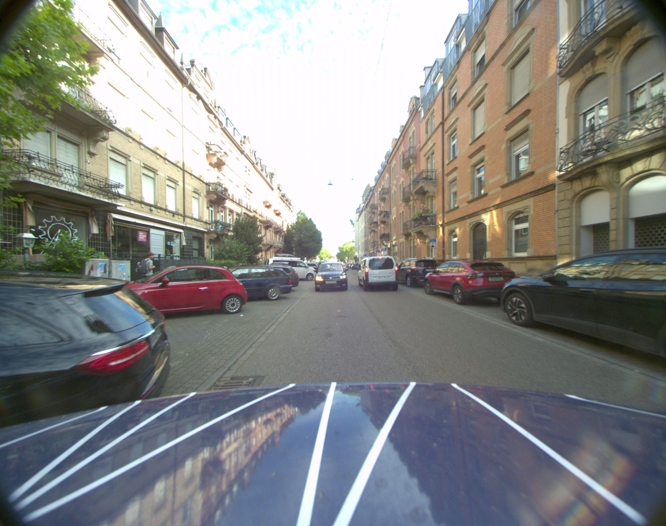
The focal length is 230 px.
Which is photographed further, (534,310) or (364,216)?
(364,216)

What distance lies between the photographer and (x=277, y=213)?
4796cm

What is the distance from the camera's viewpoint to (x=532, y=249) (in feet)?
31.3

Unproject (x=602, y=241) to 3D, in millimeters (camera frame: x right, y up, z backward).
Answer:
(9135, 815, -7965)

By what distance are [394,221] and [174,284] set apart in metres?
28.1

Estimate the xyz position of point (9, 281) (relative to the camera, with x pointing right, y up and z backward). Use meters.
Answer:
(-8.00, -0.39, -5.76)

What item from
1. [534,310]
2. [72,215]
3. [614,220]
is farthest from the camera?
[72,215]

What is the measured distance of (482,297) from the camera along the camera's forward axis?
23.3ft

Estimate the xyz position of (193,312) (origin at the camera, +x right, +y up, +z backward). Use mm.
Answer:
(-3879, -1291, -6463)

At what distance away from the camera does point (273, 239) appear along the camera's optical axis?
1771 inches

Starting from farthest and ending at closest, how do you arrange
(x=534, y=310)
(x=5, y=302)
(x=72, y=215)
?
(x=72, y=215), (x=534, y=310), (x=5, y=302)

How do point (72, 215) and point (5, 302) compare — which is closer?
point (5, 302)

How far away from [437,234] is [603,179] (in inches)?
449

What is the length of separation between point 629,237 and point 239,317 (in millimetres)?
13281

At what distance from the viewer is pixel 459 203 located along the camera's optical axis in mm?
15123

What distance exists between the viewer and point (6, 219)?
840cm

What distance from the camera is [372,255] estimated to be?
50362mm

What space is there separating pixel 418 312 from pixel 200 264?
13.0 meters

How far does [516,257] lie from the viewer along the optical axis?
10.7 m

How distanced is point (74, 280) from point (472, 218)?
1749 centimetres

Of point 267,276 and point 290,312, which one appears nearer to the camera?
point 290,312

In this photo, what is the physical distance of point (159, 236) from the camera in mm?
15940

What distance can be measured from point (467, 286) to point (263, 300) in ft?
24.5
